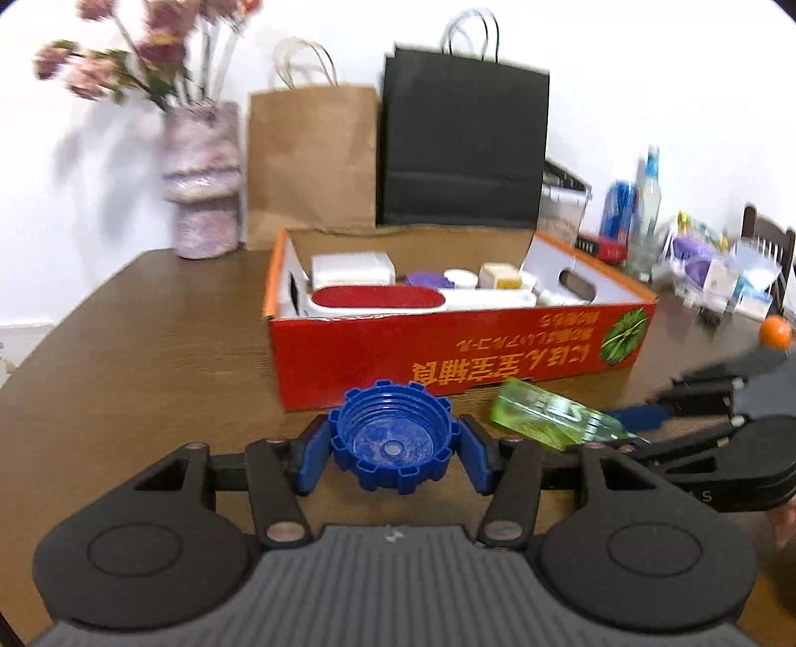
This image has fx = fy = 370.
**Question:** in this photo, which way does the flower vase have to slide to end up at the blue notched screw cap at (393, 438): right or left?
**Answer:** right

**Question:** The red-lidded case at (378, 297) won't move. To reach it, does the brown paper bag at (311, 160) go up or down in the image?
**Answer:** down

**Question:** Destination is the red-lidded case at (378, 297). Moving the black bag at (463, 150) there: closer to the camera or farther from the camera?
**Answer:** closer

**Question:** If you start at the black bag at (463, 150) and move toward the red cardboard box at (448, 349) in the picture, do you go down or up?
**Answer:** down

**Question:** Compared with the flower vase, which side is the green bottle on in the image, left or right?
**Answer:** right

**Question:** Image question: is the green bottle up or down from the flower vase?
**Answer:** down

**Question:** To reach the flower vase, which way would the black bag at (463, 150) need to slide across the image, right or left?
**Answer:** left

**Question:** Which side of the image would the red cardboard box at (448, 349) move toward on its way to the brown paper bag at (311, 160), the left or the right?
**Answer:** left

